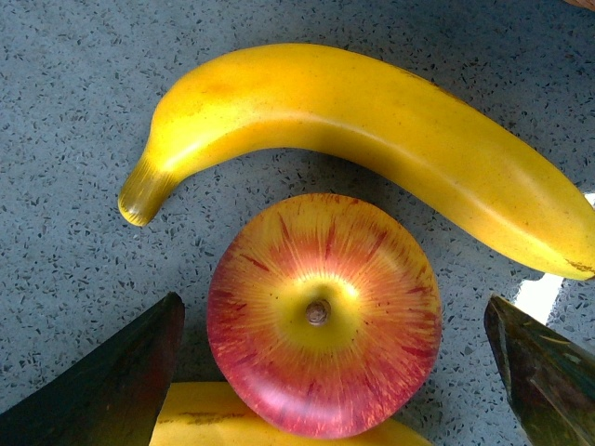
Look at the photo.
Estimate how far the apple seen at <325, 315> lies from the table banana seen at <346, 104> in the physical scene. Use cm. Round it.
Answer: 8 centimeters.
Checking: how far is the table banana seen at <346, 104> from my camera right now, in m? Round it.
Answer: 0.14 meters.
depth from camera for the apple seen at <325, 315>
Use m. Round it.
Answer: 0.10 meters.
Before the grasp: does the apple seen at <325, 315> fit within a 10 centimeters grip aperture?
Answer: Yep.
